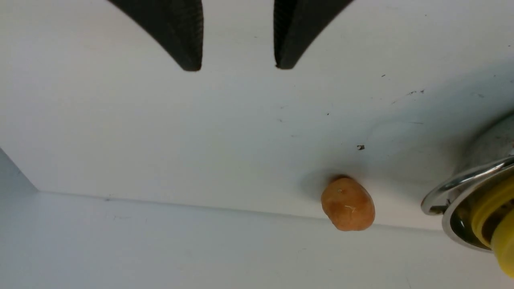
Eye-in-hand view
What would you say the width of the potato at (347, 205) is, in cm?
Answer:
5.8
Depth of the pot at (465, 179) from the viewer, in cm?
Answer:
31.5
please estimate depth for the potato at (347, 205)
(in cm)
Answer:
43.4
